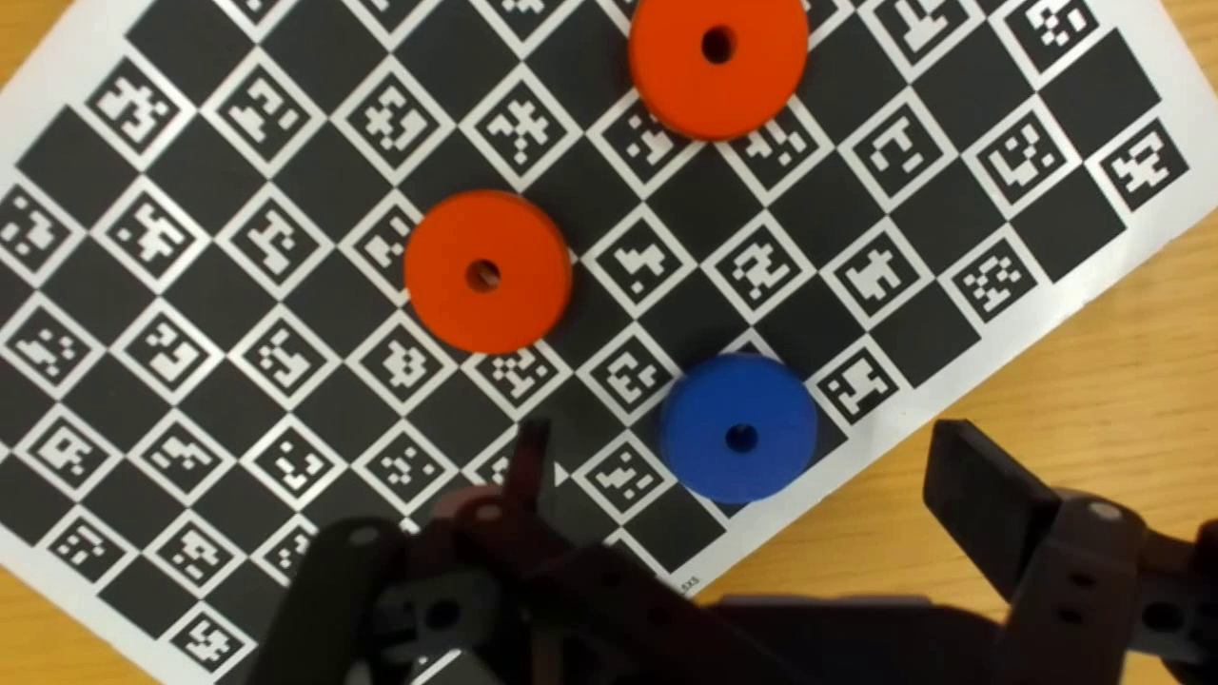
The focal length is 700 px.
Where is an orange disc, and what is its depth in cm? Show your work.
Position in the image: (488, 263)
Edge pixels: (405, 272), (571, 272)
Size in the image = 571 − 405 = 166 px
True size ≈ 3.6 cm
Distance from the camera = focal length × true size ÷ size in the image = 700 × 3.6 ÷ 166 = 15.2 cm
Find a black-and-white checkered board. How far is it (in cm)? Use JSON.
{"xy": [869, 244], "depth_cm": 16.3}
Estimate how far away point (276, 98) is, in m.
0.15
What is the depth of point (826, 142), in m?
0.16
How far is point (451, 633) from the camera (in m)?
0.11
